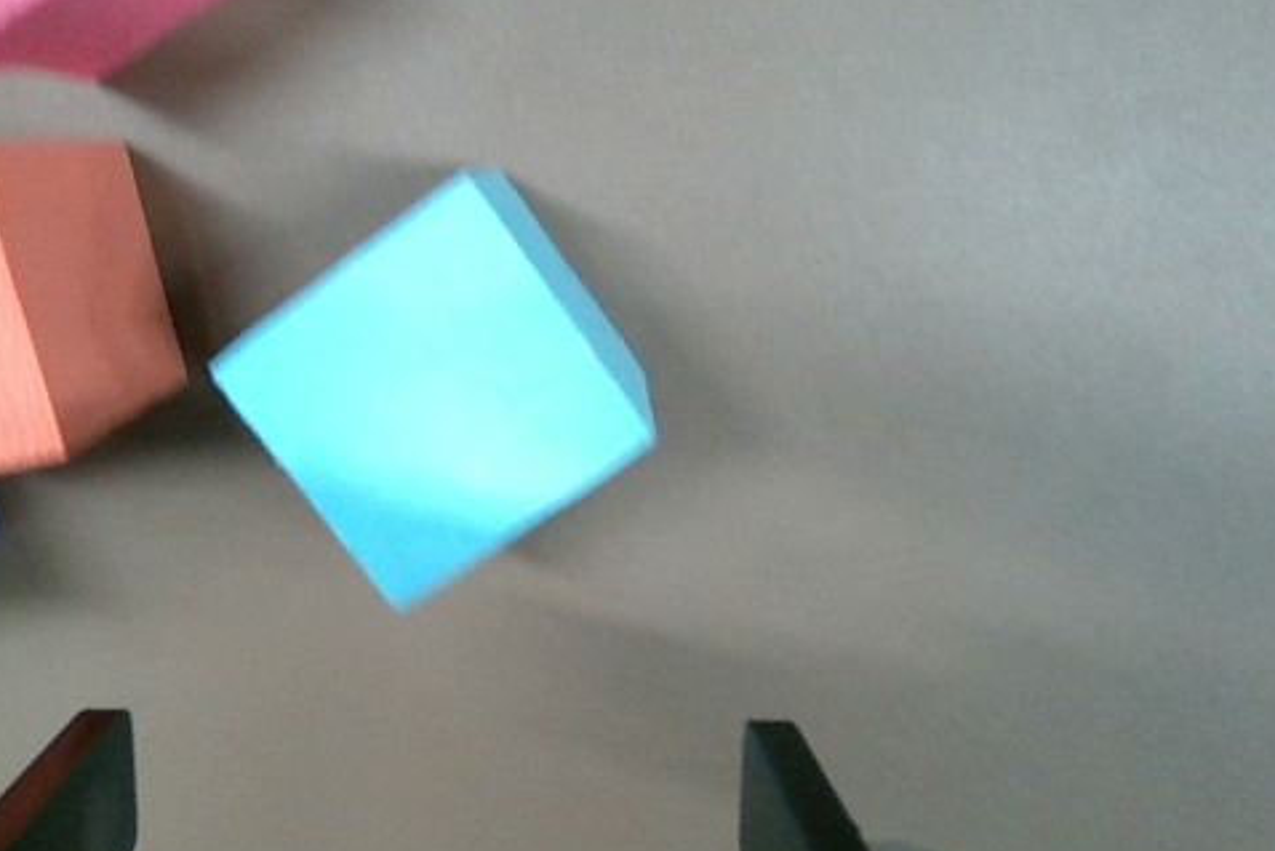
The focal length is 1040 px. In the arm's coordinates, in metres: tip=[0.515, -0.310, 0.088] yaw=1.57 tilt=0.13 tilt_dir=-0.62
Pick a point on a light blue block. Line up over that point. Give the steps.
Light blue block: pixel (436, 388)
Spot straight below the gripper: (492, 556)
Error right in the image ~ -0.003 m
Error up in the image ~ 0.055 m
Image right, in the arm's axes = (cos(yaw), sin(yaw)) = (cos(1.57), sin(1.57)) = (0.001, 1.000)
Image up, in the arm's axes = (-sin(yaw), cos(yaw)) = (-1.000, 0.001)
Move = error right * image right + error up * image up = -0.003 * (0.001, 1.000) + 0.055 * (-1.000, 0.001) = (-0.055, -0.003) m
Target = tip + move = (0.515, -0.310) + (-0.055, -0.003) = (0.460, -0.313) m
Length of the move = sqrt((-0.055)**2 + (-0.003)**2) = 0.055 m
Lined up to begin with (within 0.02 m)? 0.055 >= 0.02, so no
